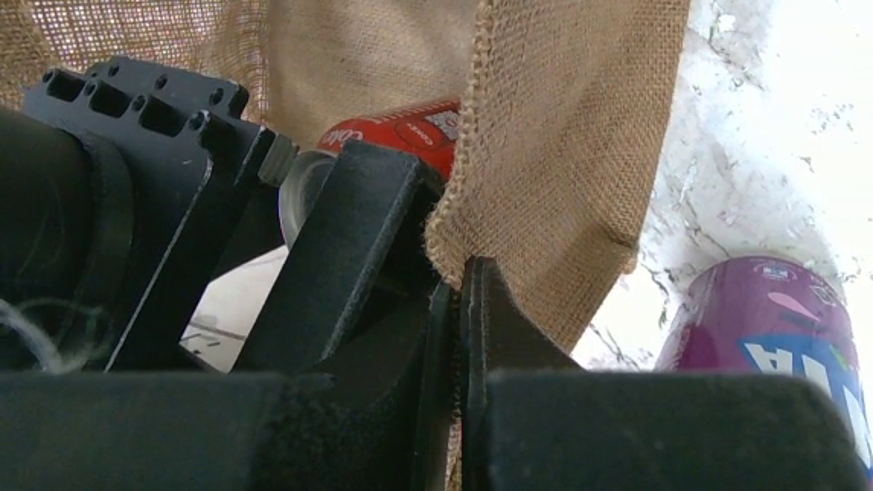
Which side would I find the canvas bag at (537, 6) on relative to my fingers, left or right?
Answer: With the gripper as reference, the canvas bag at (537, 6) sits to the right.
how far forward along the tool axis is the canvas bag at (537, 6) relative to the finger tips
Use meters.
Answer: Along the tool axis, the canvas bag at (537, 6) sits beyond the tool tip by 0.03m.
